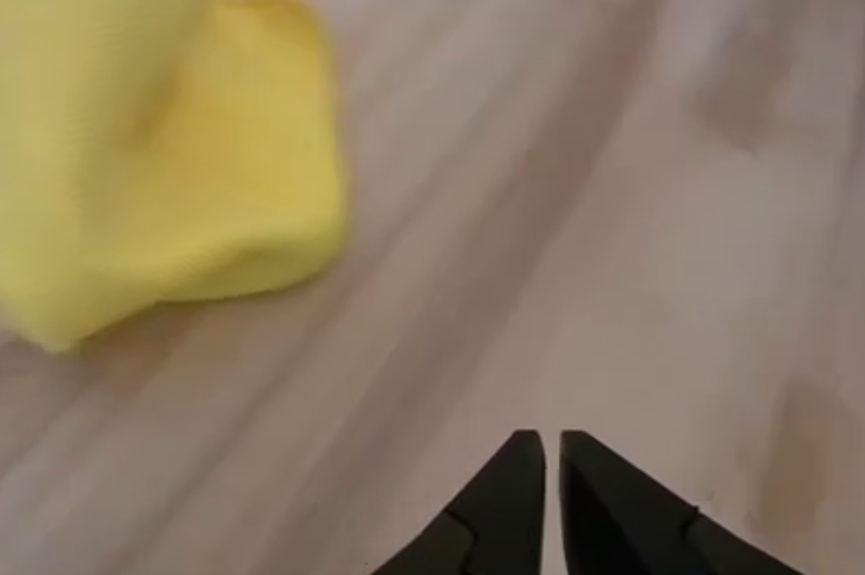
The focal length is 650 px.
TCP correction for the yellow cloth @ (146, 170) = 11 centimetres left; 4 centimetres up
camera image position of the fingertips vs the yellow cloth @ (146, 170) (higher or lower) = lower
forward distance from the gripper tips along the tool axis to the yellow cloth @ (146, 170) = 9 centimetres
